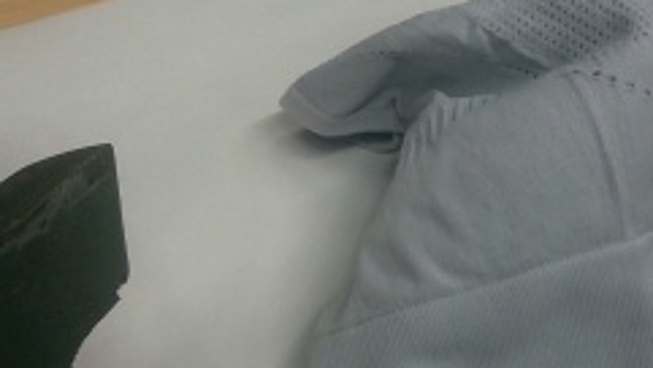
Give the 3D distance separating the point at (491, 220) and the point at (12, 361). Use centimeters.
Approximately 16.8 centimeters.

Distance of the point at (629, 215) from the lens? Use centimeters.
Approximately 20.2 centimeters.

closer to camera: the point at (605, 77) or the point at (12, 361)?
The point at (12, 361).

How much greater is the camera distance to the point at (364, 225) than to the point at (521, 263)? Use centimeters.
Approximately 8.1 centimeters.

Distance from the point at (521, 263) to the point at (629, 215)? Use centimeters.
Approximately 4.2 centimeters.

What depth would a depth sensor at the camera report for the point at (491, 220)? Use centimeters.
Approximately 20.6 centimeters.

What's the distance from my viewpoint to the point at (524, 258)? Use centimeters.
Approximately 20.5 centimeters.

